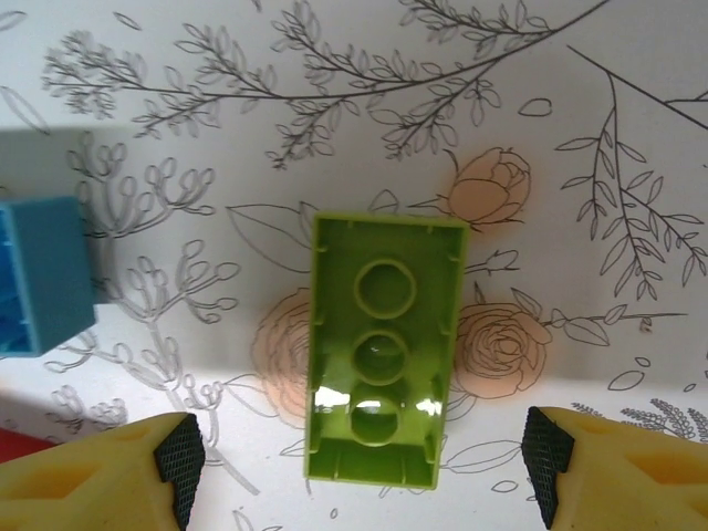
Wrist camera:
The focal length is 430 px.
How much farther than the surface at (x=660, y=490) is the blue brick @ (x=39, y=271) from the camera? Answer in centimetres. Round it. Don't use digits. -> three centimetres
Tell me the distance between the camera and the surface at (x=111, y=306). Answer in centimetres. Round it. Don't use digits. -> eleven centimetres
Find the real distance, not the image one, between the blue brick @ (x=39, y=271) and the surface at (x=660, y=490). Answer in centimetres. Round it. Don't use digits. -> eleven centimetres
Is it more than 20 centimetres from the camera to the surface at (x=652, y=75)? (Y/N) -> N
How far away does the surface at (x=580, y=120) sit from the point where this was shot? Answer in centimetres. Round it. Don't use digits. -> nine centimetres
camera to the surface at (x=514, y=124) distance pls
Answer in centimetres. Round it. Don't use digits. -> nine centimetres
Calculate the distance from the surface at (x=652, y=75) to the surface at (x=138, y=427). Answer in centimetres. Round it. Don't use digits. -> thirteen centimetres
